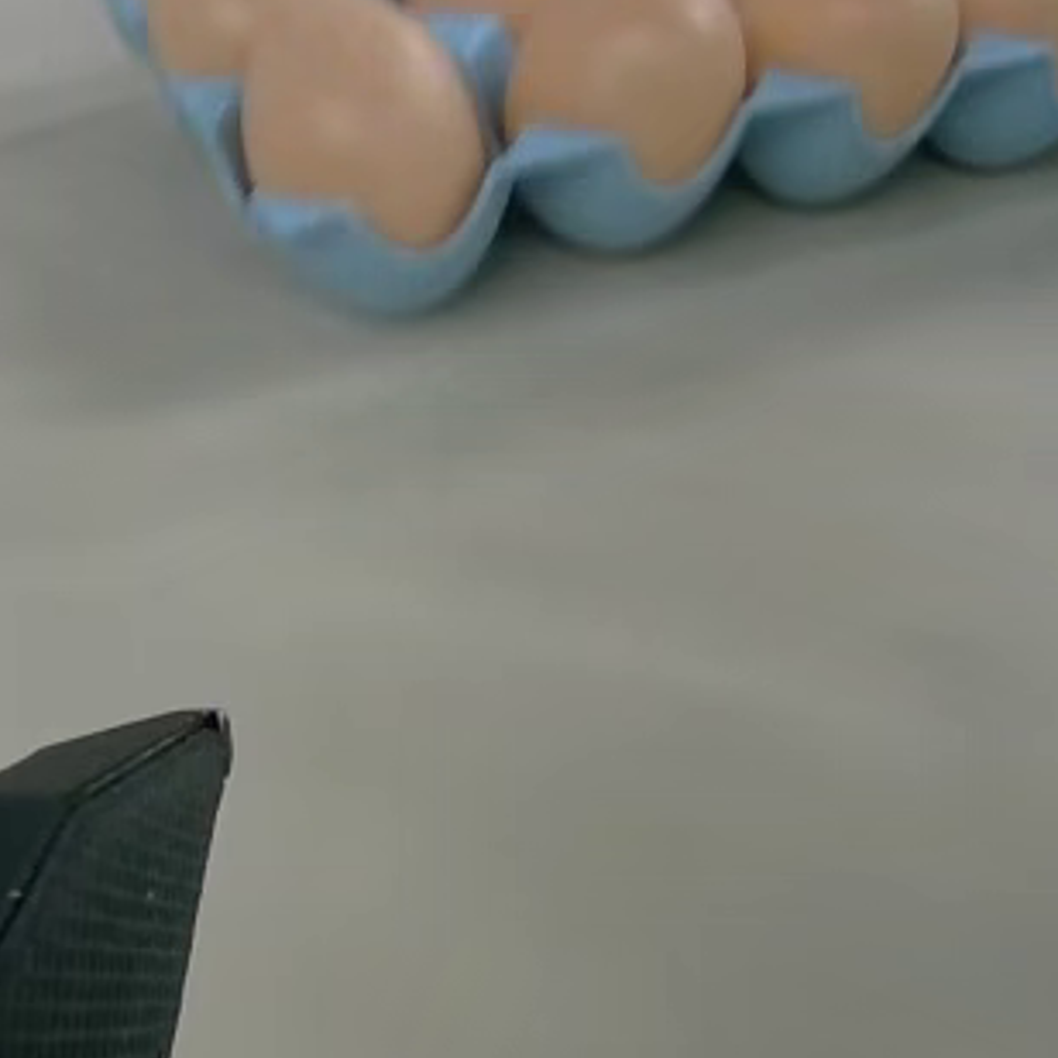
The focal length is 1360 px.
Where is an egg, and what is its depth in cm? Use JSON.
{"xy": [362, 121], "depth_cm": 21.2}
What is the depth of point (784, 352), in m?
0.232
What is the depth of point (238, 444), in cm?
21.4
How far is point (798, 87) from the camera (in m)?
0.235
